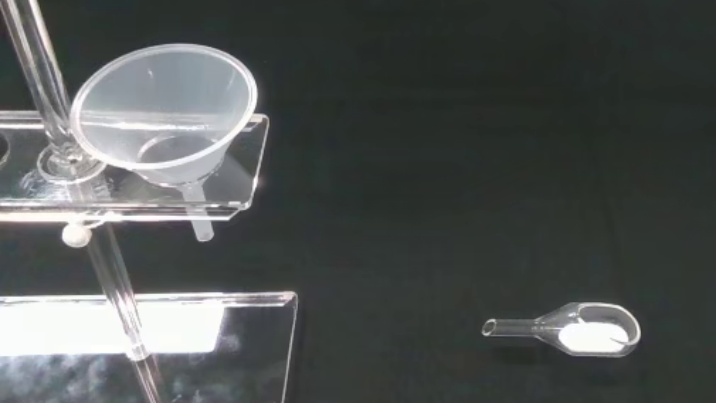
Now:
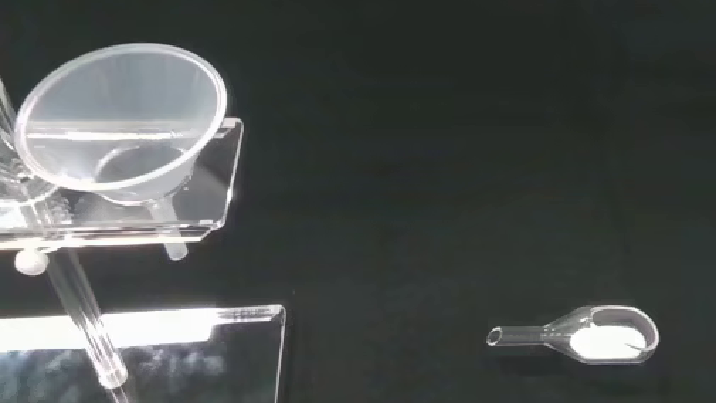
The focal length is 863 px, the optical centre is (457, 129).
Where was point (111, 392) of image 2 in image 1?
[135, 364]
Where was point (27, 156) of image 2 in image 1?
[81, 138]
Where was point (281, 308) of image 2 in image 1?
[293, 295]
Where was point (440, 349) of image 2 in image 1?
[438, 337]
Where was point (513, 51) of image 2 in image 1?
[519, 68]
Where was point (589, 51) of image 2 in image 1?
[589, 70]
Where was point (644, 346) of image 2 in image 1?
[627, 341]
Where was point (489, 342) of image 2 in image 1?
[484, 332]
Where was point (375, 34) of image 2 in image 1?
[389, 48]
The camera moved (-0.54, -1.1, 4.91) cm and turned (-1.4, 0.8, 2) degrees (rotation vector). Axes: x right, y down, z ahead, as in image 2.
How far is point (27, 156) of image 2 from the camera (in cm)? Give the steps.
Same point in image 1: (81, 138)
Lens distortion: small
With the camera's turn undone = (81, 138) rotated by (1.4, -0.8, -2) degrees = (67, 130)
Parallax in x = 67 - 27 = 40 px
Pixels from centre = 67 - 457 = -390 px
Depth = (focal length · move right - pixels from centre · move ahead) / parallax = (863 · (-0.54) - (-390) · 4.91) / 40 = (-466.02 - (-1914.9)) / 40 = 1448.88 / 40 = 36.2 cm
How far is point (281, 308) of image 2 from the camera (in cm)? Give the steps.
Same point in image 1: (293, 295)
Lens distortion: small
With the camera's turn undone = (293, 295) rotated by (1.4, -0.8, -2) degrees = (287, 279)
Parallax in y = 279 - 308 = -29 px
Pixels from centre = 279 - 129 = 150 px
Depth = (focal length · move down - pixels from centre · move ahead) / parallax = (863 · (-1.1) - 150 · 4.91) / (-29) = (-949.3 - 736.5) / (-29) = -1685.8 / (-29) = 58.1 cm
